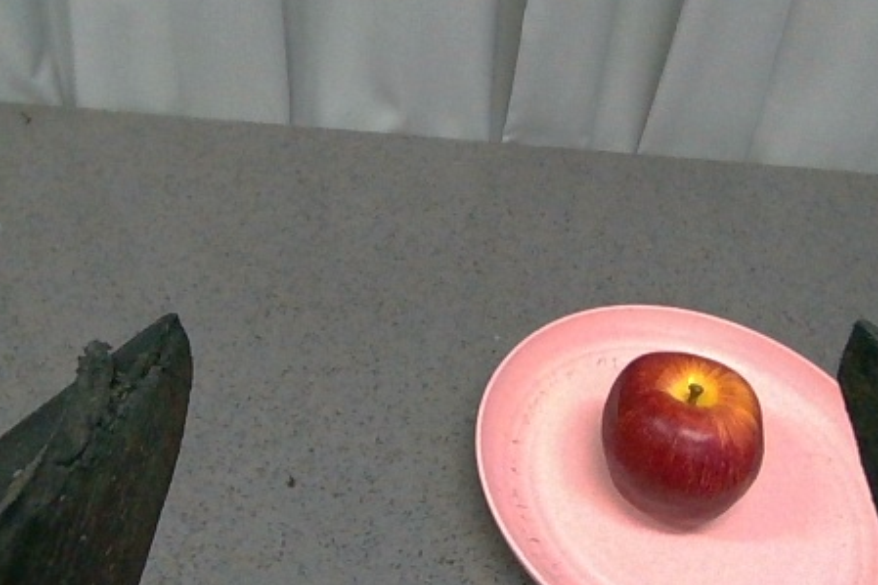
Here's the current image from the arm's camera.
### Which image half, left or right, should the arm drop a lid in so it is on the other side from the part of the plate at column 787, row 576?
left

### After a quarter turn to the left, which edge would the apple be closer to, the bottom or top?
top

